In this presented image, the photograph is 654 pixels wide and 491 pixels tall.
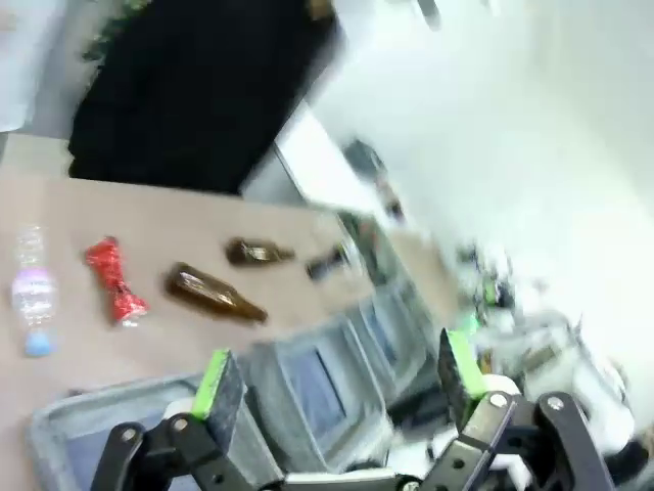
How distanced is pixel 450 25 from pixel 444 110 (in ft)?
3.423

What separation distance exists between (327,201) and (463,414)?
1.243 metres

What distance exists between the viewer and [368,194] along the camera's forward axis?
207.4 cm

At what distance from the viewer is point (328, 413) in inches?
26.94

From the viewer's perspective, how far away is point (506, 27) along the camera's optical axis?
208.1cm

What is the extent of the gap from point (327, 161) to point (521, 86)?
233.6 cm

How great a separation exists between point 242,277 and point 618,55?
2324 millimetres

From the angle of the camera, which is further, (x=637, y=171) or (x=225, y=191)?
(x=637, y=171)

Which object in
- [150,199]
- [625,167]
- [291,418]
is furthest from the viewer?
[625,167]

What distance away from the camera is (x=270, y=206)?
0.970 m

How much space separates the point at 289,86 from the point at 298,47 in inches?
3.29

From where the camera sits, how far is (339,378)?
2.463 ft

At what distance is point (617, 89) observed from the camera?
171.2 cm

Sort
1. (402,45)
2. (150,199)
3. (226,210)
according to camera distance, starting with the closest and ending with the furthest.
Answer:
(150,199)
(226,210)
(402,45)

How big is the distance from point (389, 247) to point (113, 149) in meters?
1.522

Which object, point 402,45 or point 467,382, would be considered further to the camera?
point 402,45

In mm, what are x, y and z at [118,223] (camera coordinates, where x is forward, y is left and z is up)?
(540, 343, 45)

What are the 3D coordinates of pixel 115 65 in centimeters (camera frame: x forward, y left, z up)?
(50.3, 36.0, 31.5)

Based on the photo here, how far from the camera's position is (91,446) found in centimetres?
31.7

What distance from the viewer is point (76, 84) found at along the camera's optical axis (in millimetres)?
1469

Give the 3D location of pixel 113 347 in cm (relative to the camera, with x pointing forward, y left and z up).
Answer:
(42.7, 28.5, -12.8)

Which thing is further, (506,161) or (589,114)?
(506,161)

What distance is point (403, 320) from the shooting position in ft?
3.521
